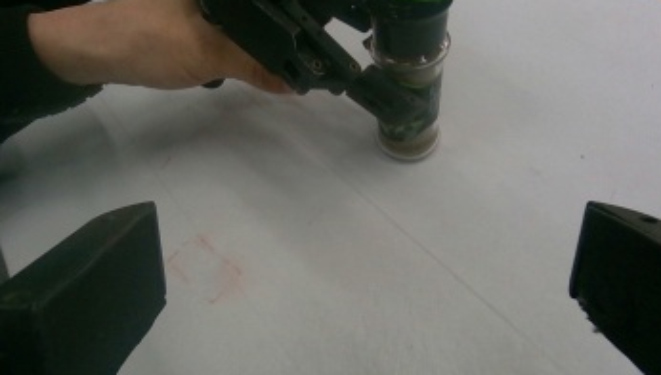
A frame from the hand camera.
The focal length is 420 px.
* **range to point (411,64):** 8.2 inches.
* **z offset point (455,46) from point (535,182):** 3.3 inches.
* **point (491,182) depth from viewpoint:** 9.9 inches.
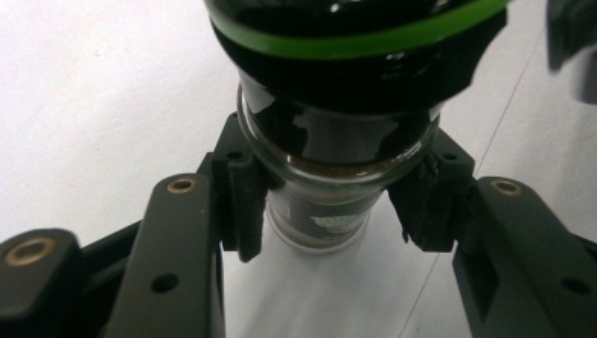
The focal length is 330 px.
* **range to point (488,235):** 1.8 inches.
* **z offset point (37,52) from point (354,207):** 4.1 inches.
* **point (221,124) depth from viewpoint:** 6.2 inches.
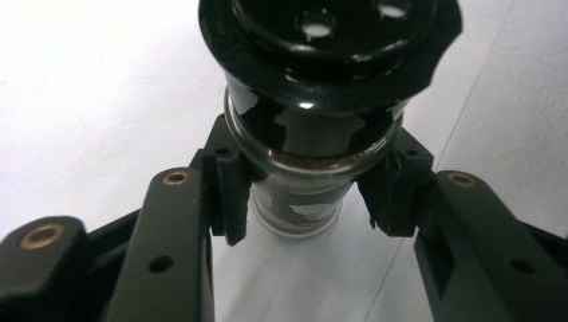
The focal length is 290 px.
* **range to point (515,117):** 6.3 inches.
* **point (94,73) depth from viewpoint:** 6.8 inches.
